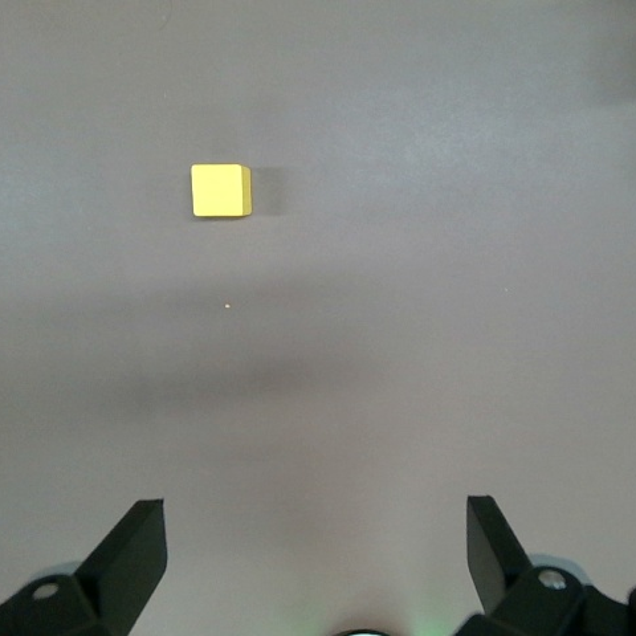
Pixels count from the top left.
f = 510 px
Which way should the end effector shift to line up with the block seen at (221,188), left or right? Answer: Left
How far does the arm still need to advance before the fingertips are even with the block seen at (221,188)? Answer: 0.346 m
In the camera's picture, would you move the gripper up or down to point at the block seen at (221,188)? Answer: Up
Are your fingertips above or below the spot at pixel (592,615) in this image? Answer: Above
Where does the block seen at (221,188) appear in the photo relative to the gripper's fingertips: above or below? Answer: Above
